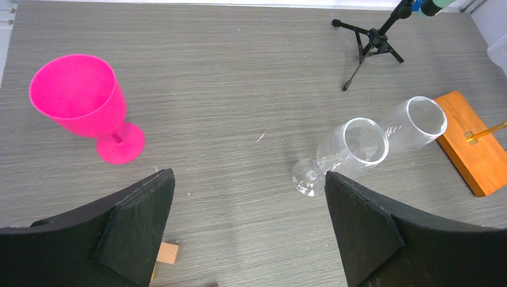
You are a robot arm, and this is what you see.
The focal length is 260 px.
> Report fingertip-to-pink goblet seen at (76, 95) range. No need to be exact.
12 in
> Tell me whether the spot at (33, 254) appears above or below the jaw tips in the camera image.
below
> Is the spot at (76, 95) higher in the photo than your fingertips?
yes
